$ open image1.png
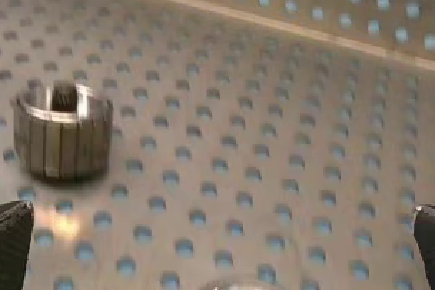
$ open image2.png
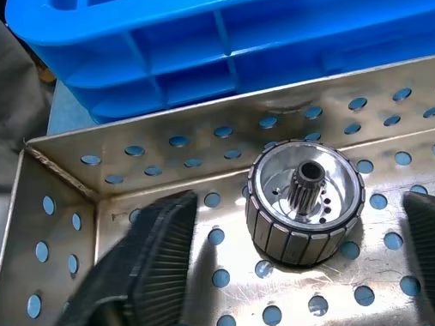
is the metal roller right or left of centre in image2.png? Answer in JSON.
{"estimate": "right"}
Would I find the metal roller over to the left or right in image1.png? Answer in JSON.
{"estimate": "left"}
